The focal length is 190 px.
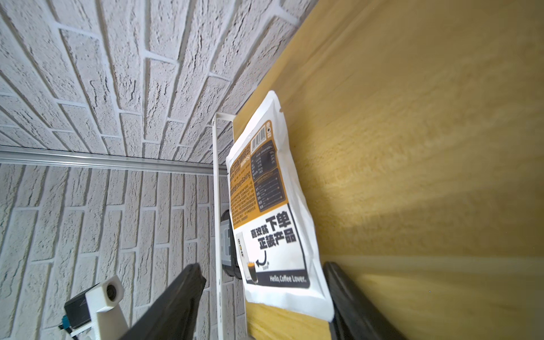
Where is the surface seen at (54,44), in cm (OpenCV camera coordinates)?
(-27.9, -15.2, 25.4)

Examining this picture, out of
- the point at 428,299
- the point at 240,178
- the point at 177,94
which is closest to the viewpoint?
the point at 428,299

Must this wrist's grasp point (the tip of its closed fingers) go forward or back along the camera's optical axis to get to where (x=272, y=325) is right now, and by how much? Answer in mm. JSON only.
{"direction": "forward", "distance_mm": 41}

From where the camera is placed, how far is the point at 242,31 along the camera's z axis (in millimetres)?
264

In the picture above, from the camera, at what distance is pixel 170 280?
63.3 cm

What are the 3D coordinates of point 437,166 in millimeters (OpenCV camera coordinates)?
(60, 0, 65)

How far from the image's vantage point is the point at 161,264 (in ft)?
2.074

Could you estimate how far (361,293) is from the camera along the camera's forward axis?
0.075 meters

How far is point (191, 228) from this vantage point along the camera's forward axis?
712mm

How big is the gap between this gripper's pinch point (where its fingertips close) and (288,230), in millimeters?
28

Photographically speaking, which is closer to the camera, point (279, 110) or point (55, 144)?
point (279, 110)

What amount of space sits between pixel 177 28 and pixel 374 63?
0.264 m

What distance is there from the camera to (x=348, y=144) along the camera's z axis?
0.094 m

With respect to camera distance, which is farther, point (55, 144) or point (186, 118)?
point (55, 144)

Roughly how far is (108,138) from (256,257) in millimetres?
572

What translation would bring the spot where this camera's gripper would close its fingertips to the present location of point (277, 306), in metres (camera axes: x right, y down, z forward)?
(0.009, 0.033, 0.027)

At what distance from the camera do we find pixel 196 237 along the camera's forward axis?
0.712m

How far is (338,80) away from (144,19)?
10.34 inches

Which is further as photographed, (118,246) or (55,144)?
(118,246)

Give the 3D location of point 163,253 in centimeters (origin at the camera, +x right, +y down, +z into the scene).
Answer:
(-33.5, 27.4, 64.6)

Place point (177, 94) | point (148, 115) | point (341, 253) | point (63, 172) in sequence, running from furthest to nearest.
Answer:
1. point (63, 172)
2. point (148, 115)
3. point (177, 94)
4. point (341, 253)

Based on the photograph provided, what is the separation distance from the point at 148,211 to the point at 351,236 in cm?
72.3

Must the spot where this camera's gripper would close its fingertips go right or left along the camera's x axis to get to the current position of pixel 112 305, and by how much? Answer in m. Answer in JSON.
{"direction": "left", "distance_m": 0.198}

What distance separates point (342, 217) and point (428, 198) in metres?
0.036

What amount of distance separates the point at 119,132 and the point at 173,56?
0.309m

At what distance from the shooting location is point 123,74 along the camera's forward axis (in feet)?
1.024

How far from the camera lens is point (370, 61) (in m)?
0.088
